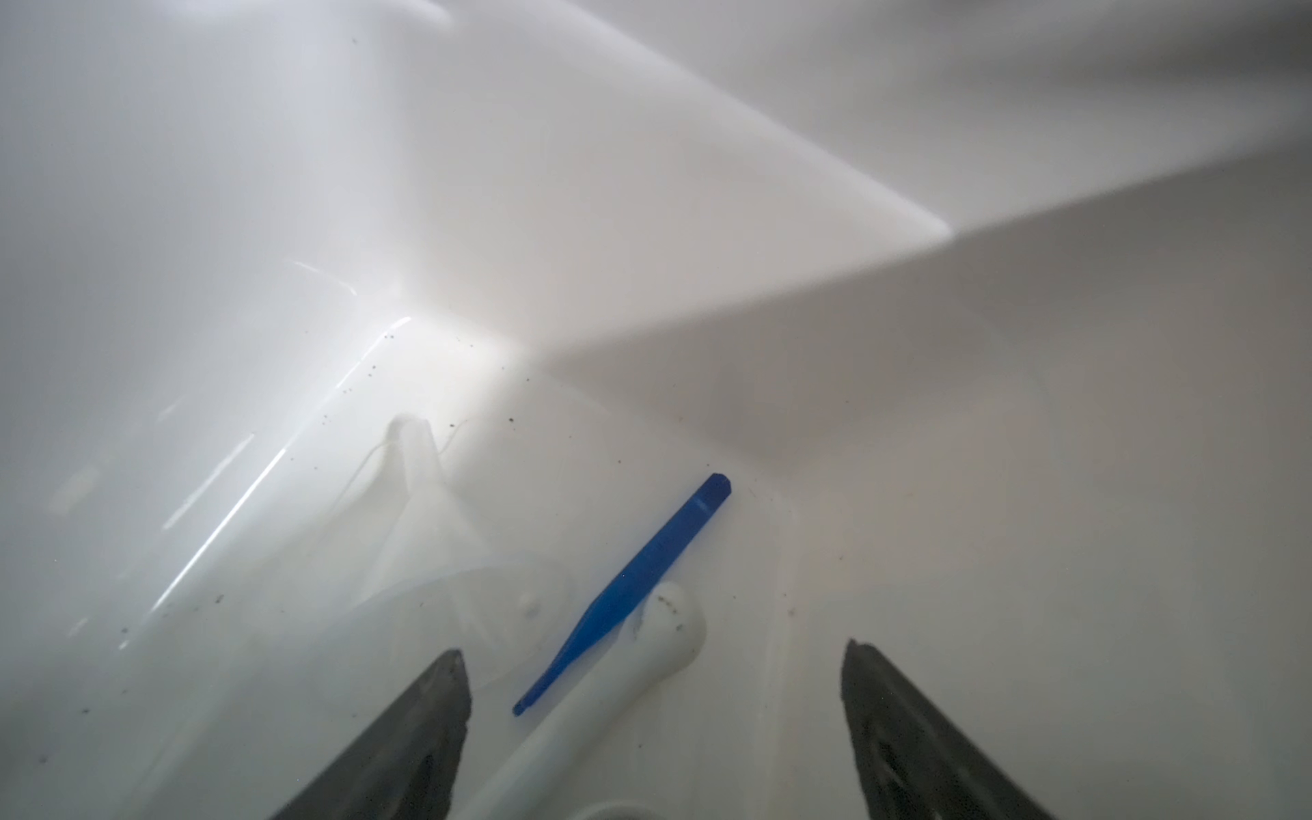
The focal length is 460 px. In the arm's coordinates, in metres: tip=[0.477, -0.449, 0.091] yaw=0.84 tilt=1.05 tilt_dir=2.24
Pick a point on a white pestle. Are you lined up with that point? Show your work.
White pestle: at (672, 629)
Spot straight below the gripper: (596, 692)
Offset right in the image ≈ 0.026 m
Offset up in the image ≈ 0.019 m
Image right, in the arm's axes = (cos(yaw), sin(yaw)) = (cos(0.84), sin(0.84)) = (0.667, 0.745)
Image up, in the arm's axes = (-sin(yaw), cos(yaw)) = (-0.745, 0.667)
Move = offset right · image right + offset up · image up = 0.026 · (0.667, 0.745) + 0.019 · (-0.745, 0.667) = (0.003, 0.032) m
Goal = tip + move = (0.477, -0.449) + (0.003, 0.032) = (0.480, -0.417) m
Distance to move = √(0.003² + 0.032²) = 0.032 m
Lined up (within 0.02 m)? 0.032 ≥ 0.02, so no
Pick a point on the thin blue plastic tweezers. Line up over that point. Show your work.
Thin blue plastic tweezers: at (633, 582)
Spot straight below the gripper: (596, 692)
Offset right in the image ≈ 0.011 m
Offset up in the image ≈ 0.033 m
Image right, in the arm's axes = (cos(yaw), sin(yaw)) = (cos(0.84), sin(0.84)) = (0.667, 0.745)
Image up, in the arm's axes = (-sin(yaw), cos(yaw)) = (-0.745, 0.667)
Move = offset right · image right + offset up · image up = 0.011 · (0.667, 0.745) + 0.033 · (-0.745, 0.667) = (-0.017, 0.030) m
Goal = tip + move = (0.477, -0.449) + (-0.017, 0.030) = (0.460, -0.419) m
Distance to move = √((-0.017)² + 0.030²) = 0.034 m
Lined up to begin with (within 0.02 m)? 0.034 ≥ 0.02, so no
